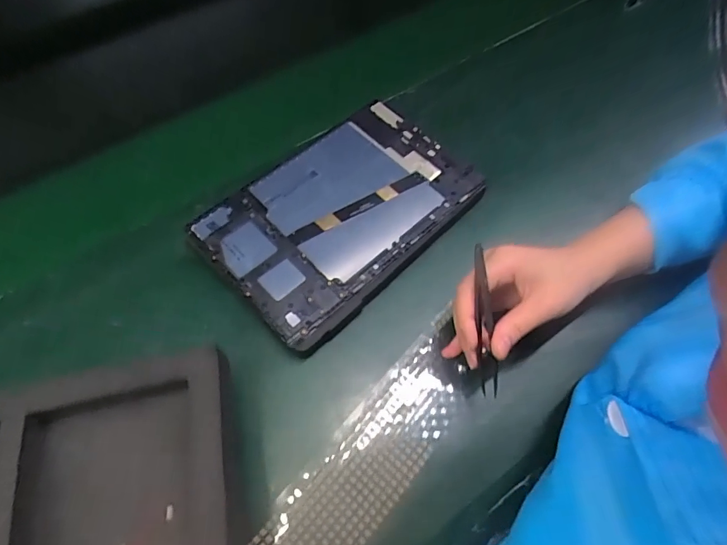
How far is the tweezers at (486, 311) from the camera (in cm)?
32.5
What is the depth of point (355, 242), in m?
0.394
